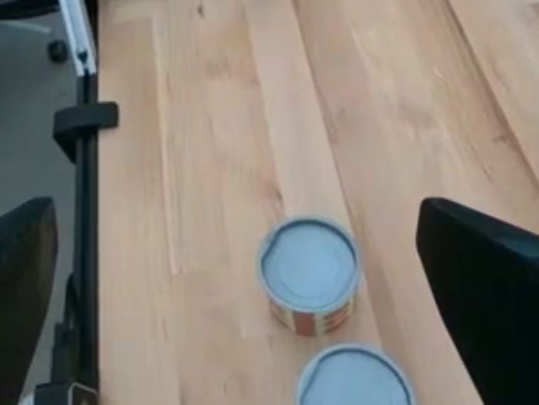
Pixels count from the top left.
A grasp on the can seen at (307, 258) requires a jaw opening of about 2.4 inches.
